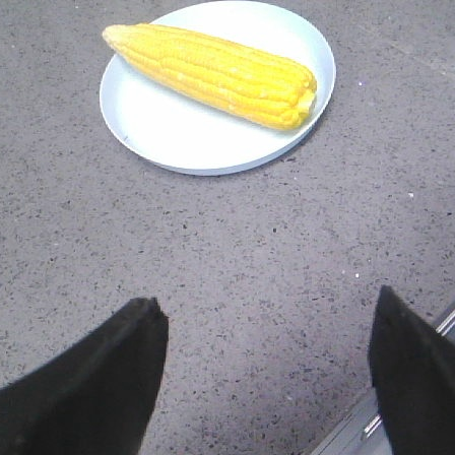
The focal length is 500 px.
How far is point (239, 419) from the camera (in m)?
0.272
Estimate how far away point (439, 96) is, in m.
0.382
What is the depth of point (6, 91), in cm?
43.0
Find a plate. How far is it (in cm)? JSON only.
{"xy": [185, 136], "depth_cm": 37.9}
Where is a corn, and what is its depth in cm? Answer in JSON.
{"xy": [262, 86], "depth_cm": 34.5}
